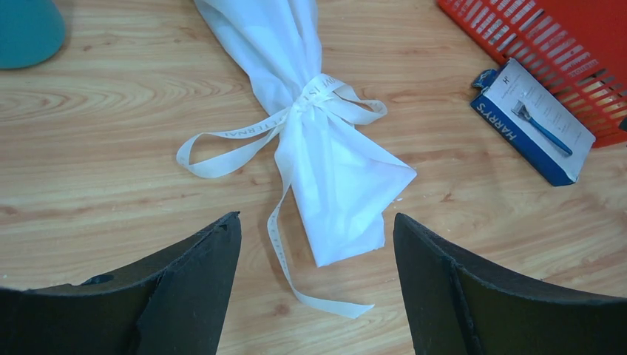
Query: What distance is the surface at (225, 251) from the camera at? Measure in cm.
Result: 12.3 cm
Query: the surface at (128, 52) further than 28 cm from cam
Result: yes
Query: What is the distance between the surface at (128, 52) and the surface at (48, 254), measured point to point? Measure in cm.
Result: 23.4 cm
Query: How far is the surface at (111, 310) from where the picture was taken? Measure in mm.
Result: 56 mm
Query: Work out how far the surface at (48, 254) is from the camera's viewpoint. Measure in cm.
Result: 28.8 cm
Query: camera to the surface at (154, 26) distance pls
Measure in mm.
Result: 388 mm
